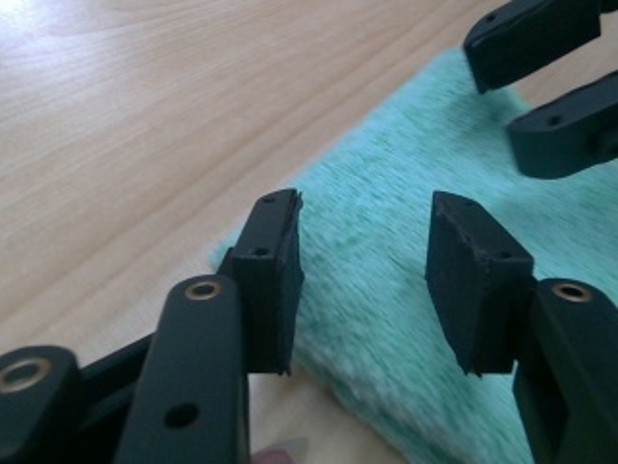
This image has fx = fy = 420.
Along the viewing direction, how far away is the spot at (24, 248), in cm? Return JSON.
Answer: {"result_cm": 13.7}
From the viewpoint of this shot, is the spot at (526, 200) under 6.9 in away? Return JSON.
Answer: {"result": true}
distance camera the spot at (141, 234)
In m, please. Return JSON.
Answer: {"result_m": 0.142}
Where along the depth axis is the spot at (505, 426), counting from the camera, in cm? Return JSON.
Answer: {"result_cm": 8.9}
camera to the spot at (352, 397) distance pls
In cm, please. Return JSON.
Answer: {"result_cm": 10.6}
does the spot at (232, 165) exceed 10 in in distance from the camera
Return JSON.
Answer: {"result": false}
